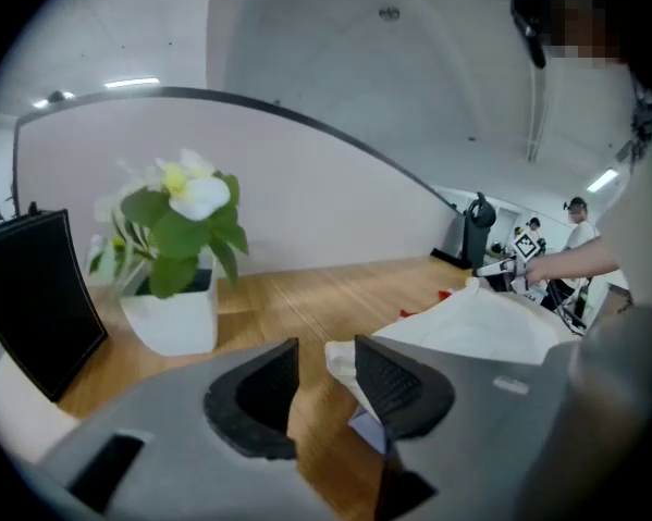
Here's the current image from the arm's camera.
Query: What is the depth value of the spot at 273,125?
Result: Around 0.173 m.
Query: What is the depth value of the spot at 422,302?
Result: Around 0.271 m.
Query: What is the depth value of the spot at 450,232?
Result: Around 0.748 m.
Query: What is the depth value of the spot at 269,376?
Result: Around 0.066 m.
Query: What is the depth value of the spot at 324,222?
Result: Around 0.288 m.
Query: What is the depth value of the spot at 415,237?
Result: Around 0.523 m.
